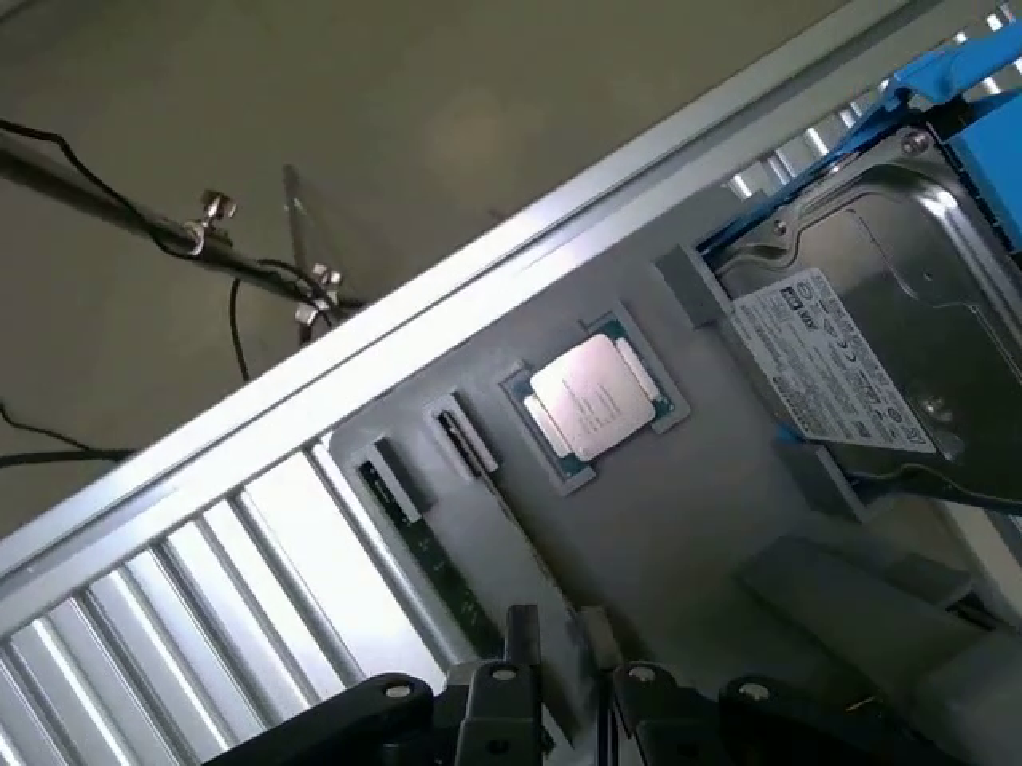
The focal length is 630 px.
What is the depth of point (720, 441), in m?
0.269
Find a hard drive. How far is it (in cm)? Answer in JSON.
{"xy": [869, 343], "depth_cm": 17.1}
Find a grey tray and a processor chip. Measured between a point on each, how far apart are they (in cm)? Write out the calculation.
Grey tray: pixel (703, 525), depth: about 26.8 cm
Processor chip: pixel (599, 399), depth: about 25.6 cm
Gap in the image plane: about 7.1 cm
Depth gap = 26.8 - 25.6 = 1.2 cm
Straight-line distance = sqrt(gap in the image plane^2 + depth gap^2) = sqrt(7.1^2 + 1.2^2) = 7.2 cm
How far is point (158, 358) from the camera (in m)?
1.123
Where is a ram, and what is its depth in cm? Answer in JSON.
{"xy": [436, 572], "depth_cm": 24.8}
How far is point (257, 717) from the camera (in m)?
0.272
